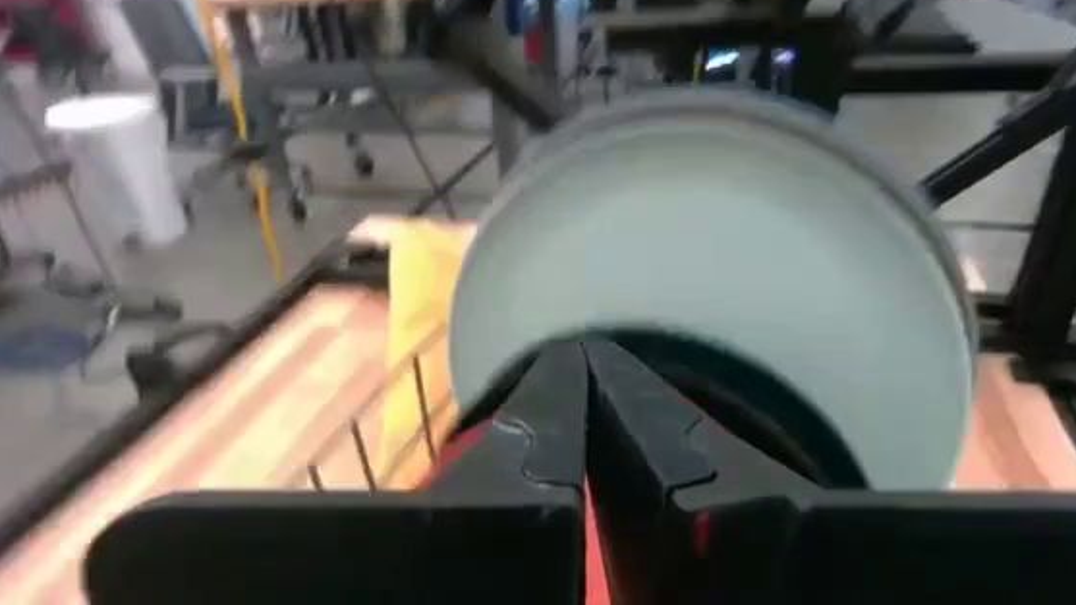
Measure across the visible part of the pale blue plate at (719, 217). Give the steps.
Real size ≈ 23.7 cm
Edges: (480, 229), (974, 320)
Size in the image = √((974 − 480)² + (320 − 229)²) = 502 px
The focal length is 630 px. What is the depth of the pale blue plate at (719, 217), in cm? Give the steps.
Depth = focal length × real size / size in the image = 630 × 23.7 / 502 = 29.7 cm
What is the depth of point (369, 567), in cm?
3.6
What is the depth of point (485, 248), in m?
0.34
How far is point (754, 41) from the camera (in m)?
1.01
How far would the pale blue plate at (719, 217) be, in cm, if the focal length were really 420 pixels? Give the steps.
Depth = focal length × real size / size in the image = 420 × 23.7 / 502 = 19.8 cm
